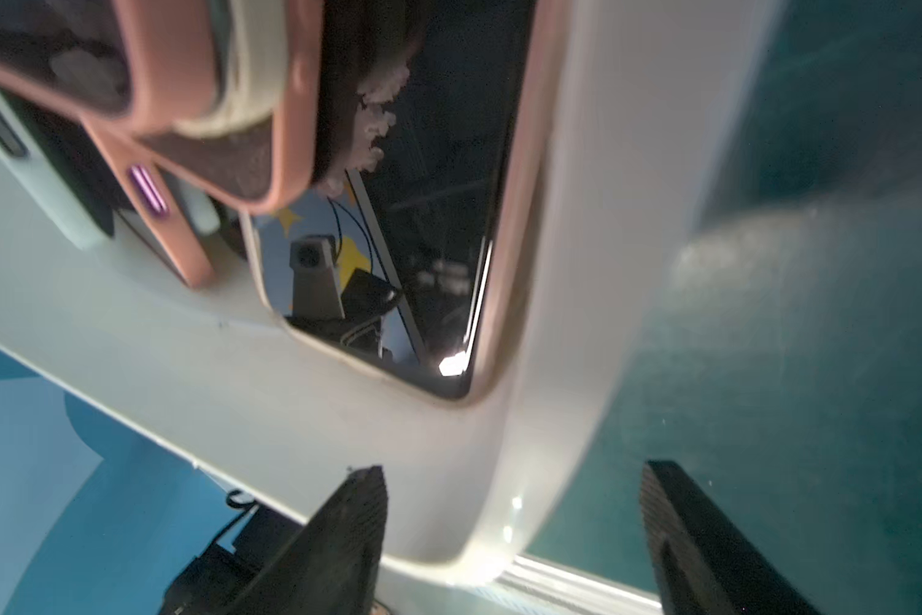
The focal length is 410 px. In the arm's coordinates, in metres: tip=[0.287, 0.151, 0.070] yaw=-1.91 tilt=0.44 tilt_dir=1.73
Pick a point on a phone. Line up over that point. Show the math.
Phone: pixel (27, 153)
Spot straight below the gripper: (525, 506)
Gap right in the image ≈ -0.183 m
Gap up in the image ≈ 0.040 m
Image right, in the arm's axes = (cos(yaw), sin(yaw)) = (cos(-1.91), sin(-1.91)) = (-0.333, -0.943)
Image up, in the arm's axes = (-sin(yaw), cos(yaw)) = (0.943, -0.333)
Move = gap right * image right + gap up * image up = -0.183 * (-0.333, -0.943) + 0.040 * (0.943, -0.333) = (0.099, 0.159) m
New position = tip + move = (0.287, 0.151) + (0.099, 0.159) = (0.386, 0.310) m
Length of the move = sqrt(0.099^2 + 0.159^2) = 0.187 m
Lined up already (within 0.02 m)? 0.187 >= 0.02, so no
